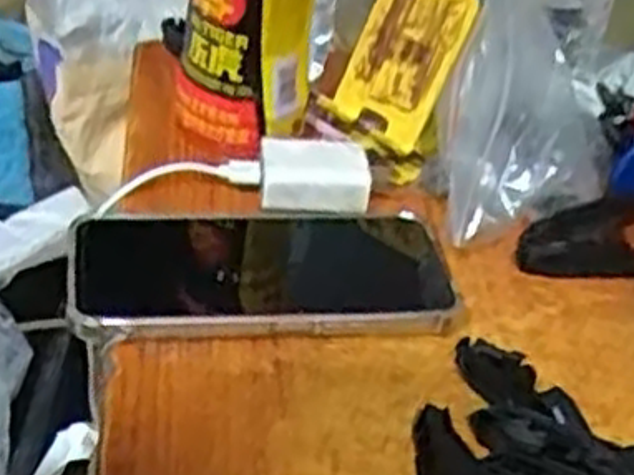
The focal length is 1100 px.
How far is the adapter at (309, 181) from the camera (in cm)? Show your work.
Edges: (260, 173), (372, 178)
Physical size ≈ 5.6 cm
Size in pixels = √((372 - 260)² + (178 - 173)²) = 112 px
Distance from the camera = focal length × physical size / size in pixels = 1100 × 5.6 / 112 = 55.0 cm
